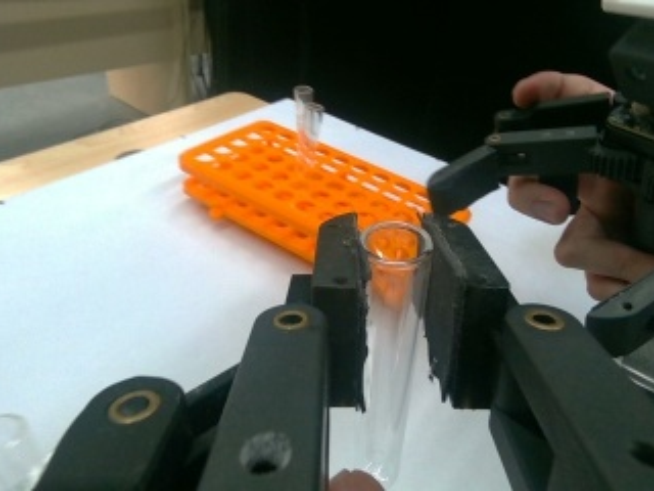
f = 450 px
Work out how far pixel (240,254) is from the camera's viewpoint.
38.0 centimeters.
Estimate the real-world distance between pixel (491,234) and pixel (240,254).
25.2 centimeters.
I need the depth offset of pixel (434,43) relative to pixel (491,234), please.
64.3 centimeters.
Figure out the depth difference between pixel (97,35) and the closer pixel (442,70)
40.5 centimeters.
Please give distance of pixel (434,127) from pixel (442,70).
14.5 centimeters.
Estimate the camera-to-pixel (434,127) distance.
117.8 centimeters.
